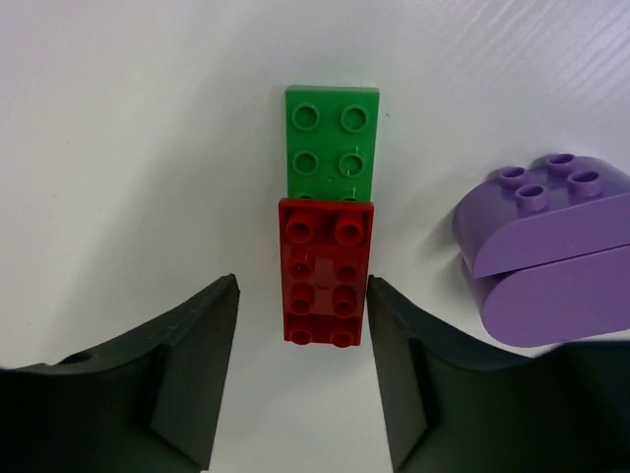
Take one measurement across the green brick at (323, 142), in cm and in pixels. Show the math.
Actual span: about 3.0 cm
Endpoints: (287, 141), (374, 144)
Span in the image = sqrt((374 - 287)^2 + (144 - 141)^2) = 87 px
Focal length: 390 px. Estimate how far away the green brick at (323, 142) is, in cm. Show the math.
Depth = focal length * actual span / span in the image = 390 * 3.0 / 87 = 13.4 cm
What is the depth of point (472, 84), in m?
0.129
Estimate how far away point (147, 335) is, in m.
0.089
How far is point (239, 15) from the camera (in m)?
0.124
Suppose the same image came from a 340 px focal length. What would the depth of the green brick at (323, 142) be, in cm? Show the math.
Depth = focal length * actual span / span in the image = 340 * 3.0 / 87 = 11.7 cm
